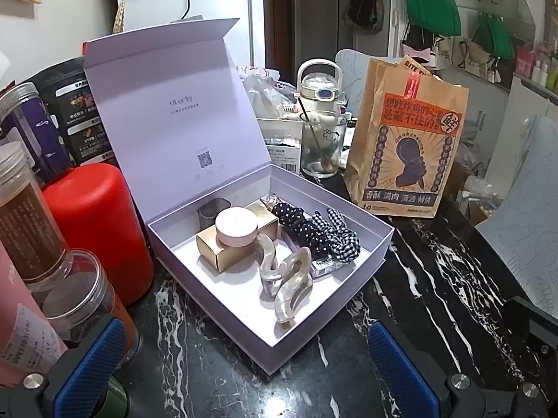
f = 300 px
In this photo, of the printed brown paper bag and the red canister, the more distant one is the printed brown paper bag.
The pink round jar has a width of 4.9 centimetres.
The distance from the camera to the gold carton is 34.2 centimetres.
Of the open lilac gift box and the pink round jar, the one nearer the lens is the open lilac gift box.
